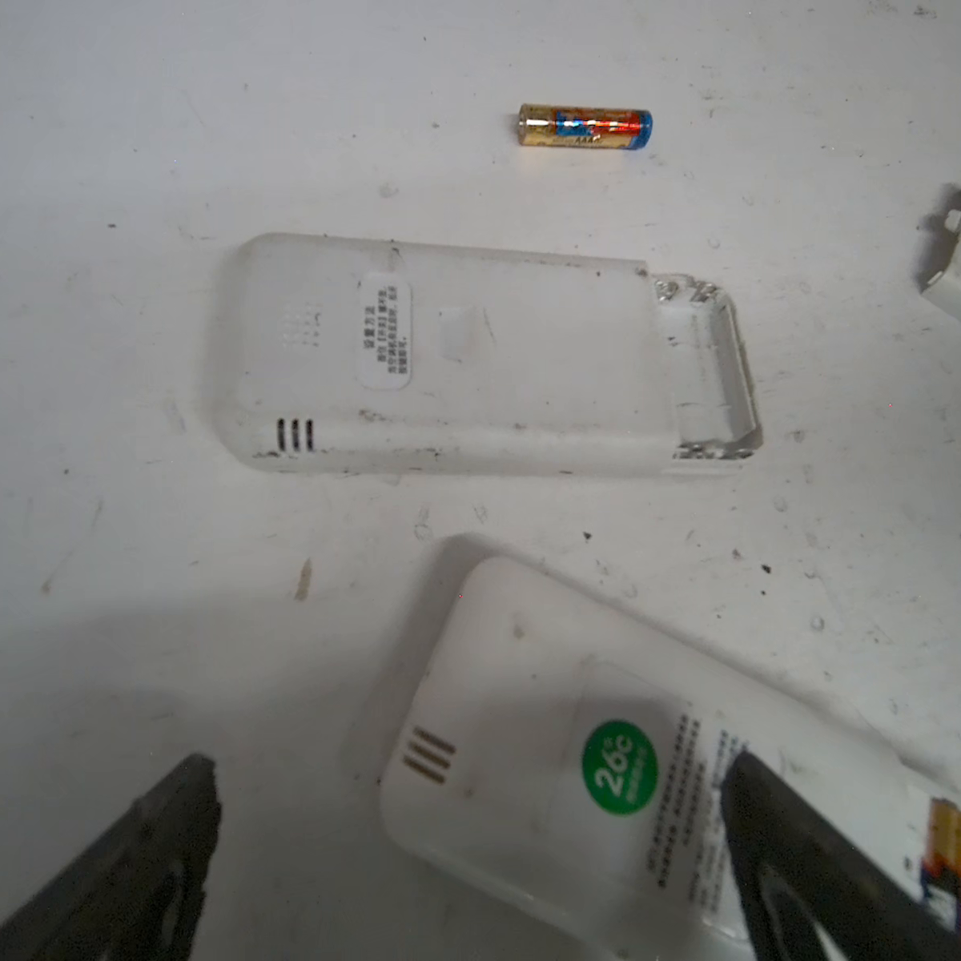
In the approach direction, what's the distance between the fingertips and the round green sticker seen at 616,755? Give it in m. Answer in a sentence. Along where the gripper points, the separation between its tips and the round green sticker seen at 616,755 is 0.007 metres.
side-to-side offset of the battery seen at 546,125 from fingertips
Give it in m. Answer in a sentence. The TCP must translate sideways to align with the battery seen at 546,125, by 0.027 metres right.
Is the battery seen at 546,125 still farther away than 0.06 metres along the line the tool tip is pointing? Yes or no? Yes.
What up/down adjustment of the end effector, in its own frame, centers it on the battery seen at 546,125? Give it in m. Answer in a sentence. The TCP, moving up or down in the gripper's own frame to center on the battery seen at 546,125, needs to go 0.101 metres up.
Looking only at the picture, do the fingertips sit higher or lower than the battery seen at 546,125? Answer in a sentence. The fingertips are lower in the picture.
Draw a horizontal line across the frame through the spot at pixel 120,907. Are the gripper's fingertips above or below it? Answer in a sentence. In the frame, the gripper's fingertips are above the spot at pixel 120,907.
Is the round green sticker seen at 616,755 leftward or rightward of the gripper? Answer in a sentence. For alignment with the round green sticker seen at 616,755, the direction of travel is right.
